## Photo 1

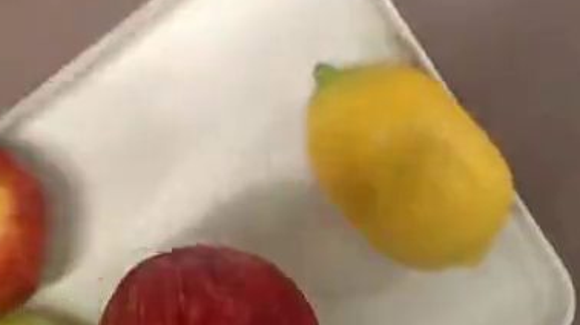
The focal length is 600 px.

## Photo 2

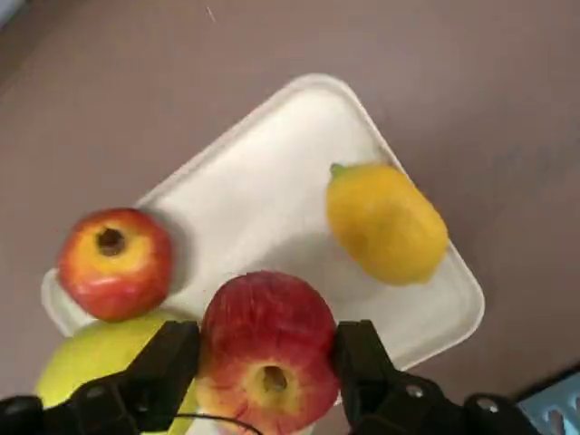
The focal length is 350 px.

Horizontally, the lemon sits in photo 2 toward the right.
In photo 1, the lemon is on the right.
